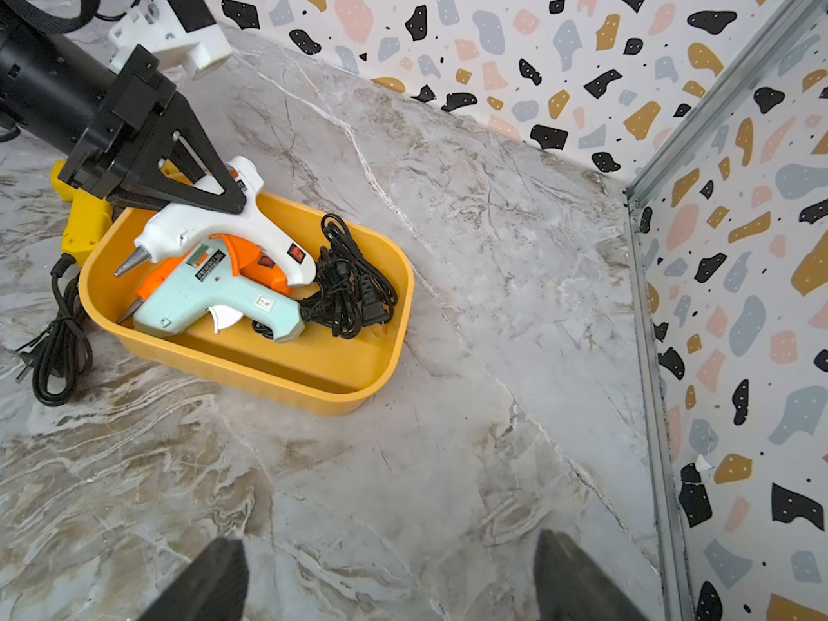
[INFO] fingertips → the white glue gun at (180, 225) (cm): 27.6
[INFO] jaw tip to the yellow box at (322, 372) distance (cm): 29.8
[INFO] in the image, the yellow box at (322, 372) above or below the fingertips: above
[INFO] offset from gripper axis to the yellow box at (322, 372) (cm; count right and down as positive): (-6.6, 13.1)
